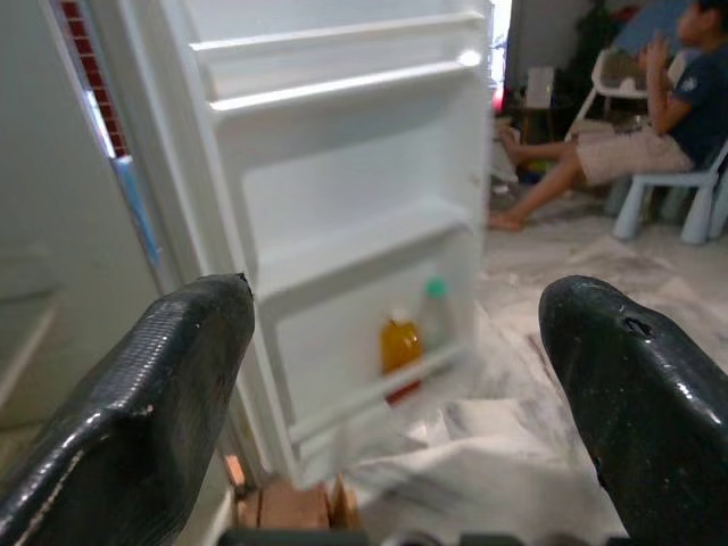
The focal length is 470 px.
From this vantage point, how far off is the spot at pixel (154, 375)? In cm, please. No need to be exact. 6 cm
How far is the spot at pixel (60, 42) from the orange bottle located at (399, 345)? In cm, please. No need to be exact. 51 cm
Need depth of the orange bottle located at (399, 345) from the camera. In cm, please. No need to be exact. 67 cm
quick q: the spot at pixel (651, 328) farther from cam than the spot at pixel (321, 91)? No
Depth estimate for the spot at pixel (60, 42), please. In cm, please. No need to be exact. 37 cm
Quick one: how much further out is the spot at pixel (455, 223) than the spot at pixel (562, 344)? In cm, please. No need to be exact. 52 cm
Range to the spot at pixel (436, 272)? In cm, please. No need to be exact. 68 cm
